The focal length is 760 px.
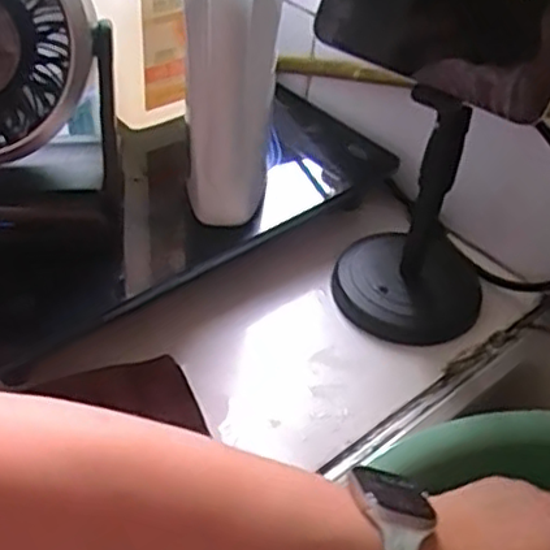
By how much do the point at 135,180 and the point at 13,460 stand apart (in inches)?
13.81

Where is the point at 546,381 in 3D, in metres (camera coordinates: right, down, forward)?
(0.181, 0.071, 0.524)

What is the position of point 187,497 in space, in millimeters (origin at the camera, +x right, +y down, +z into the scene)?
(-36, 91, 309)

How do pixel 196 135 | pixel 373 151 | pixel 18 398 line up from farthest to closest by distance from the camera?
pixel 373 151
pixel 196 135
pixel 18 398

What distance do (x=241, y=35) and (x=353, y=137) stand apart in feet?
0.69

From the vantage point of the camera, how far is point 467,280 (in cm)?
58.5

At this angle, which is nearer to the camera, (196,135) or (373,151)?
(196,135)

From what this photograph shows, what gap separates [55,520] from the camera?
0.29 meters

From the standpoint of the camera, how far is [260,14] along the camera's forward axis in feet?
1.54

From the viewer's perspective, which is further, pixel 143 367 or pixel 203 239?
pixel 203 239

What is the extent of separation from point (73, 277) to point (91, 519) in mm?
243

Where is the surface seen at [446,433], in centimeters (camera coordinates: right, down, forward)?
(10.5, 9.8, 47.9)

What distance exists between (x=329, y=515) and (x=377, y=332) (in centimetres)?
23.8

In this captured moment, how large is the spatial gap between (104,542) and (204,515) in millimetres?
42

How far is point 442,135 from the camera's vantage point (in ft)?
1.63

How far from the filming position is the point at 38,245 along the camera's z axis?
0.51 metres

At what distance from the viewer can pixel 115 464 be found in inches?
11.77

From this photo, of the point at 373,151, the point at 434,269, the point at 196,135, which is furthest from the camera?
the point at 373,151

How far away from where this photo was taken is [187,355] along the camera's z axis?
1.752 feet

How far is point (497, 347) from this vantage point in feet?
1.83

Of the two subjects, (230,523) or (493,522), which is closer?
(230,523)

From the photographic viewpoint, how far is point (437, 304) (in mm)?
566

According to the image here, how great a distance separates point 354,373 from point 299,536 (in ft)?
0.71
